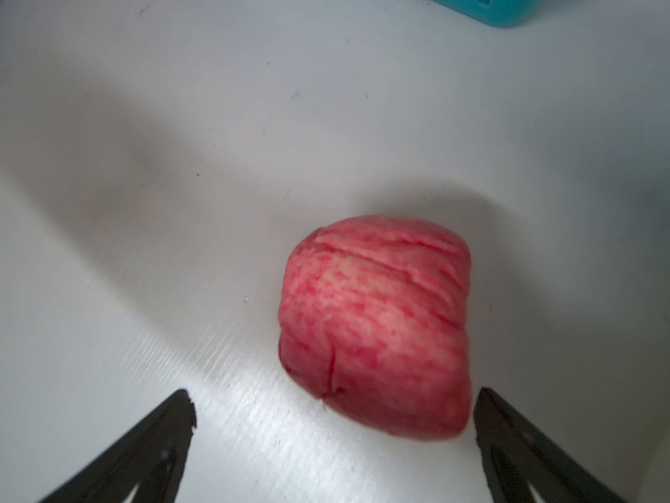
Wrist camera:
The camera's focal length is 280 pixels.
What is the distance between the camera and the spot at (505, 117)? Roughly 137 millimetres.
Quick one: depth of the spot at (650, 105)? Roughly 128 millimetres.
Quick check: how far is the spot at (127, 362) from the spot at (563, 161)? Roughly 241 millimetres.
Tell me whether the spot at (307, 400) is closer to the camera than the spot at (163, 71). Yes.
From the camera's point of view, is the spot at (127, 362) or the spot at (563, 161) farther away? The spot at (127, 362).
